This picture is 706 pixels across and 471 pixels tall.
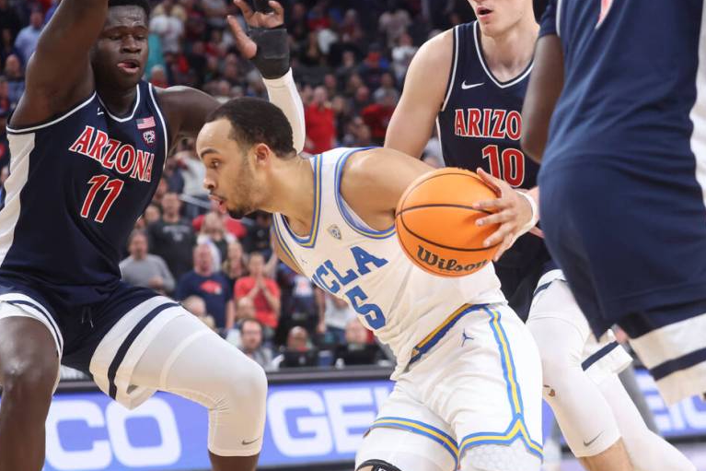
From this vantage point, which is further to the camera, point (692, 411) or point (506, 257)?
point (692, 411)

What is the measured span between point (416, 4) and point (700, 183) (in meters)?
19.1

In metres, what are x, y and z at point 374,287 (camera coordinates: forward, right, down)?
(4.22, 0.08, 0.19)

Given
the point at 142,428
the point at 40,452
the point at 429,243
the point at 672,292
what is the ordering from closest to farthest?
the point at 672,292
the point at 429,243
the point at 40,452
the point at 142,428

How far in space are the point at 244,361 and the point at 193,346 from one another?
0.23 meters

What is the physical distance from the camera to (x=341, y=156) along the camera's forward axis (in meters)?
4.15

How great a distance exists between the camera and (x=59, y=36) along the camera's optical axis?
4.59 meters

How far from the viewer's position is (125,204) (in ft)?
17.0

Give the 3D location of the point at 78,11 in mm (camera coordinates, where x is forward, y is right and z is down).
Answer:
(4518, -1067, -871)

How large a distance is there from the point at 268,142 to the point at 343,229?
408mm

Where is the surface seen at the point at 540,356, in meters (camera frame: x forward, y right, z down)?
(4.75, 0.77, 0.50)

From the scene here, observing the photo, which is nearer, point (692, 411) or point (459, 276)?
point (459, 276)

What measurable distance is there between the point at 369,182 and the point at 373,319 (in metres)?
0.58

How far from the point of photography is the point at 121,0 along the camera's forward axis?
16.8ft

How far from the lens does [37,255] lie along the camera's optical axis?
4.99 meters

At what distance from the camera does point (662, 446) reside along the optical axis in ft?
16.5

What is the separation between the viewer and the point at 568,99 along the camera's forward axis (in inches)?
114

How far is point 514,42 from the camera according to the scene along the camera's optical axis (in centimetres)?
521

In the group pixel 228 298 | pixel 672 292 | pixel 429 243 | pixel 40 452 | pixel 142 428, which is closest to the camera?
pixel 672 292

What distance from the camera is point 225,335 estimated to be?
36.8 ft

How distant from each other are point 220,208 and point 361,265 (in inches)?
21.8

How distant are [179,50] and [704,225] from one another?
46.4 feet

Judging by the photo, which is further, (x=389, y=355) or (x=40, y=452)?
(x=389, y=355)
